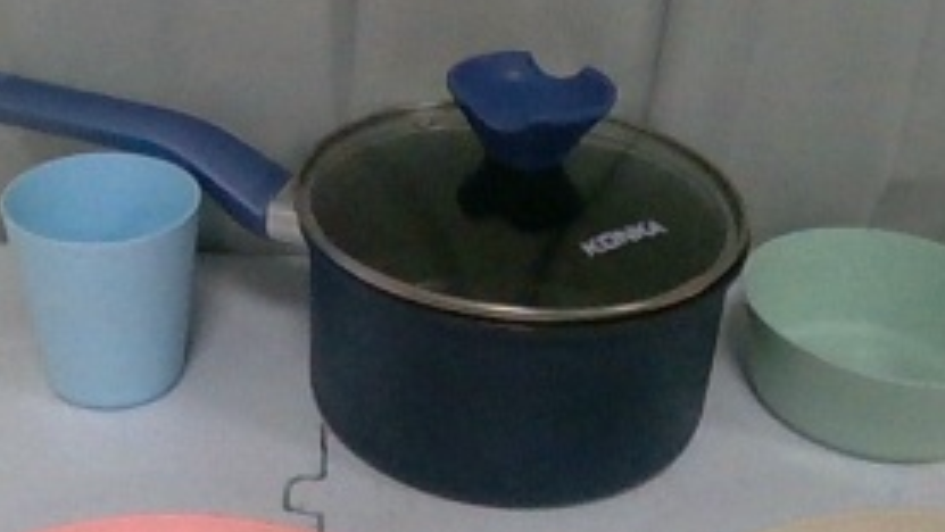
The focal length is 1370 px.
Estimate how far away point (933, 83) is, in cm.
58.1
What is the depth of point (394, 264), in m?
0.479
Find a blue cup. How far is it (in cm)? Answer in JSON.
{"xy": [121, 247], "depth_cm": 50.0}
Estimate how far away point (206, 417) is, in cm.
55.3
